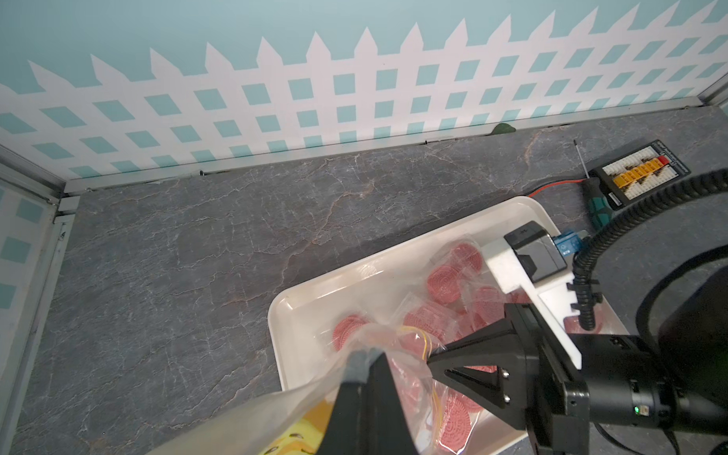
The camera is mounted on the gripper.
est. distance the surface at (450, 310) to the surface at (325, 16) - 13.6 inches
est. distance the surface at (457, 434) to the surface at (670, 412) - 6.5 inches
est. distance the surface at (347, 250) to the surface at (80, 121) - 14.8 inches
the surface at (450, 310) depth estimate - 12.4 inches
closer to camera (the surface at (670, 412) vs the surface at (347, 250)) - the surface at (670, 412)
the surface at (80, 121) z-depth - 13.2 inches
